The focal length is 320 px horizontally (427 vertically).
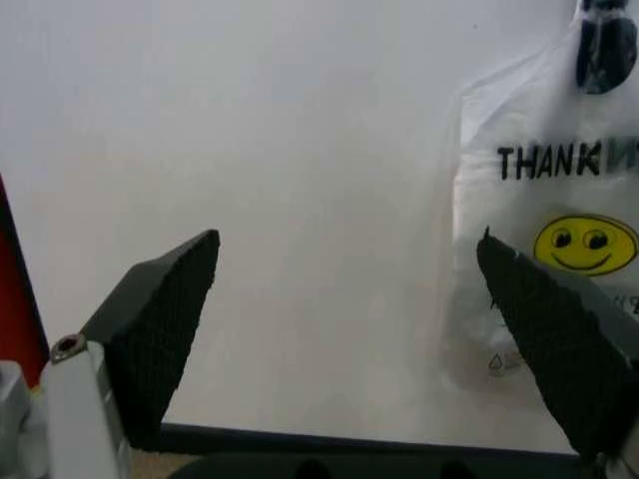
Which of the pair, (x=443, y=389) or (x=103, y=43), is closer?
(x=103, y=43)

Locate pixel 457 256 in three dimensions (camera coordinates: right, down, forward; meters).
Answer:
(0.178, 0.014, 0.412)

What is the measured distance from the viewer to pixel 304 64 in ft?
1.34

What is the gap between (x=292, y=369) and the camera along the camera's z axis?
0.54 metres

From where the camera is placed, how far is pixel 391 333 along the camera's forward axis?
50.5 cm

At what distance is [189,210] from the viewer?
1.549 ft

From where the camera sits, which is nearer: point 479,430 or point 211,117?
point 211,117

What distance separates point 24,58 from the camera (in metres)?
0.42

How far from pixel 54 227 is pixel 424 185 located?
21.84 inches

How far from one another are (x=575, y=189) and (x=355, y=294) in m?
0.30

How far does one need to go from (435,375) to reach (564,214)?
0.814 feet

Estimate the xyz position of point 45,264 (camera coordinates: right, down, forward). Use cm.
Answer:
(-43.6, 2.8, 51.2)

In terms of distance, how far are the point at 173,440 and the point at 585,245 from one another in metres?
0.69

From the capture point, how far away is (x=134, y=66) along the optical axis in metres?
0.42

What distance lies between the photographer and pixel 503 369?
438 mm

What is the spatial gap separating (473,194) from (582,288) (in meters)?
0.34

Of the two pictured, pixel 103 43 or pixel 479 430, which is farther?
pixel 479 430

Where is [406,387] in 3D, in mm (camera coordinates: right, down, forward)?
(145, 179, 528)

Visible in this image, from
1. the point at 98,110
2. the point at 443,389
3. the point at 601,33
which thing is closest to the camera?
the point at 601,33

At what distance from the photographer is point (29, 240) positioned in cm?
50.1

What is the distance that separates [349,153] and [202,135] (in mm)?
202

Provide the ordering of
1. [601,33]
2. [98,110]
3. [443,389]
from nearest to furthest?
[601,33], [98,110], [443,389]

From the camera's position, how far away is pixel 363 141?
16.96 inches
